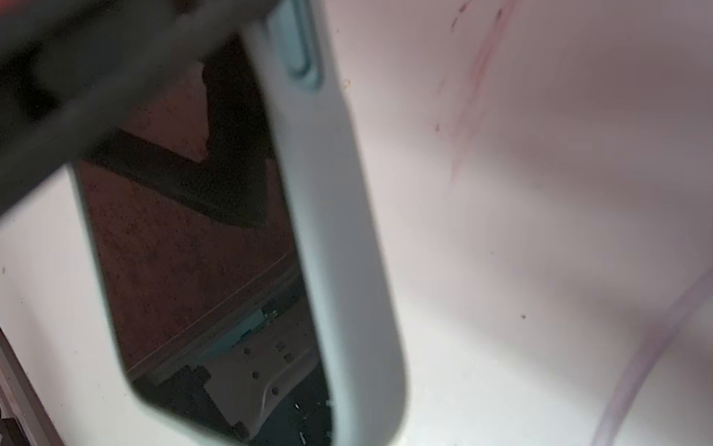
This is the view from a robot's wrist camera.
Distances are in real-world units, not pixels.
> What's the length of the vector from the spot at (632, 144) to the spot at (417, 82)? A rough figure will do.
~3 inches.
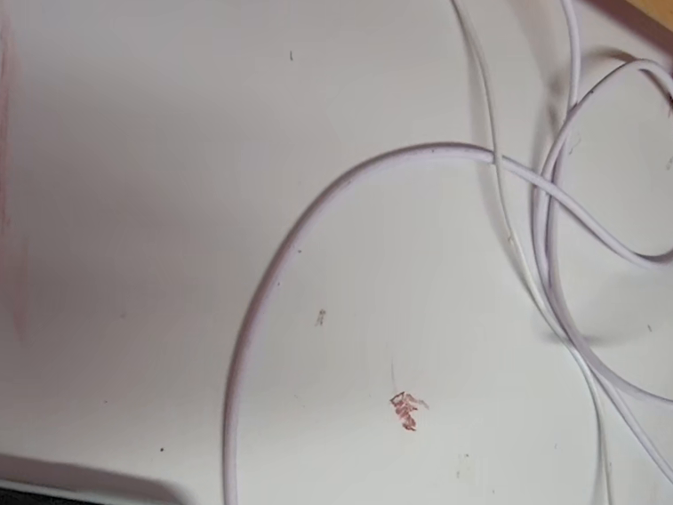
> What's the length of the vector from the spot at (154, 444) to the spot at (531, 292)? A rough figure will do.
~7 inches.
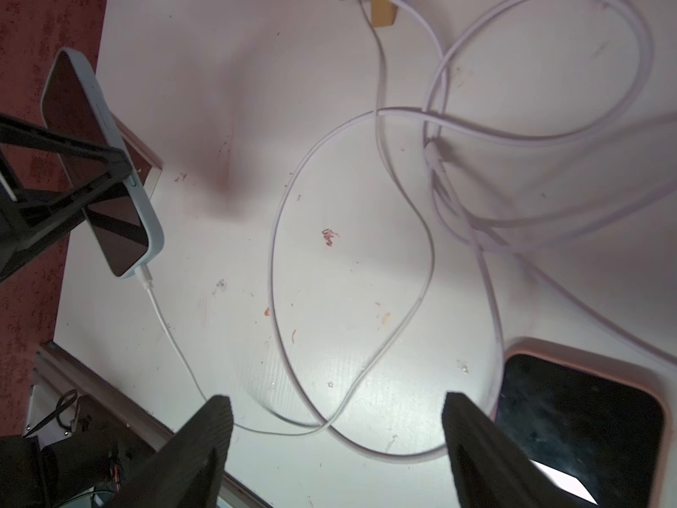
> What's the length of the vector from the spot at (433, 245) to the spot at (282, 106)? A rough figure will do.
~8 inches.
